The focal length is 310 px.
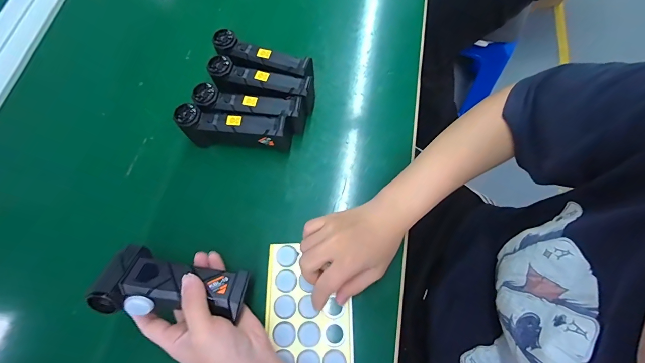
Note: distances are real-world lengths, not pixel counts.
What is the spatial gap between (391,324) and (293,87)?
0.342m

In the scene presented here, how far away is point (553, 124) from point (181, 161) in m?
0.529

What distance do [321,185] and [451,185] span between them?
0.180 m

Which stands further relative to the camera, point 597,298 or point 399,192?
point 399,192

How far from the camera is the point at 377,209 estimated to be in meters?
0.383

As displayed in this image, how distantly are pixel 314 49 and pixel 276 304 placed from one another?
42.0 cm

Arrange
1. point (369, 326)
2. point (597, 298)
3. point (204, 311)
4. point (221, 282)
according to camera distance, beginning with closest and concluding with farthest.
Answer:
point (597, 298)
point (204, 311)
point (221, 282)
point (369, 326)

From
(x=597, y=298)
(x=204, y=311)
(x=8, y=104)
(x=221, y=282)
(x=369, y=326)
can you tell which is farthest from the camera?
(x=8, y=104)

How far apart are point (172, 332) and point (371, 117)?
1.258 feet

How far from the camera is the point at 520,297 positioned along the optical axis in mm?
335

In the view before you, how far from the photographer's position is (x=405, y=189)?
38.8 centimetres

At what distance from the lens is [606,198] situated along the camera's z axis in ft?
0.849

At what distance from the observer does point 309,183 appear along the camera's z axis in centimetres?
46.2

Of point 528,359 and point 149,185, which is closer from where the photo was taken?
point 528,359

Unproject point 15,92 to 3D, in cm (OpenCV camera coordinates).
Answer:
(-44.1, -12.7, 44.1)

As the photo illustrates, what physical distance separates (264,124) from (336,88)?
150mm

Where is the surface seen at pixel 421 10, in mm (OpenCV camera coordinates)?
(175, -300, 540)

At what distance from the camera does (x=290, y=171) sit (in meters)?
0.465

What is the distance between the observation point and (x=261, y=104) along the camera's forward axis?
0.430 m

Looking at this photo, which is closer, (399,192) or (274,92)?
(399,192)

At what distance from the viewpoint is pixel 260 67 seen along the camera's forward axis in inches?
17.73

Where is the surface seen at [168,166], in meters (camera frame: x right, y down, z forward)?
(-0.262, -0.026, 0.525)

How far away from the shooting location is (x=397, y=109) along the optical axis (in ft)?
1.587
